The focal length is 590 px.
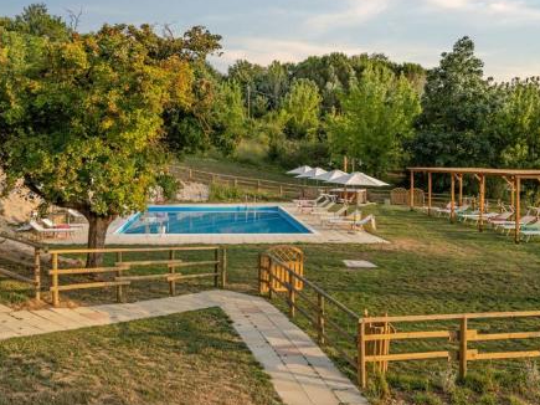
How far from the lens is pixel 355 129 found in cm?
3798

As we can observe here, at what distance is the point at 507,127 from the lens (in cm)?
3466

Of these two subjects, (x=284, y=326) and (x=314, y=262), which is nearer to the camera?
(x=284, y=326)

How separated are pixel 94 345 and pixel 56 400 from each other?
2168 mm

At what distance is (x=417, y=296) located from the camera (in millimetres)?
13040

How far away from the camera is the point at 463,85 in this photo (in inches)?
1571

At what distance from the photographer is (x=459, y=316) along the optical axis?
28.3 ft

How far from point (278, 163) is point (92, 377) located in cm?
4195

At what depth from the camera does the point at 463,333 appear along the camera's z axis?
28.5ft

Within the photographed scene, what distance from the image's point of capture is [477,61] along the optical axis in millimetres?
41228

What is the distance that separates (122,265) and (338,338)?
4603mm

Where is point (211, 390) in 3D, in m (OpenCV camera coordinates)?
(-0.75, 2.40, 7.60)

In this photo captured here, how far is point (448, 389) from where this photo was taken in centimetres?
826

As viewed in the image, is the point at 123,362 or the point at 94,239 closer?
the point at 123,362

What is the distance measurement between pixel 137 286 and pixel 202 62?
5.35m

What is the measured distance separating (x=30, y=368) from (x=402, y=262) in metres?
11.4

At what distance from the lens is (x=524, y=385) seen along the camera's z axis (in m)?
8.61

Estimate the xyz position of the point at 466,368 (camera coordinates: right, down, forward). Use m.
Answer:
(2.85, 2.40, 8.73)

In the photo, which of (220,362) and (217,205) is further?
(217,205)

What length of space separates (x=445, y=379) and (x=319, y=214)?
732 inches

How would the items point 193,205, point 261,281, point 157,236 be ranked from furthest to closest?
point 193,205, point 157,236, point 261,281

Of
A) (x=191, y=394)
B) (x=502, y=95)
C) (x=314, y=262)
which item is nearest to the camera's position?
(x=191, y=394)

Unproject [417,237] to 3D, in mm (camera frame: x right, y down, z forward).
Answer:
(5381, 1281, 21684)
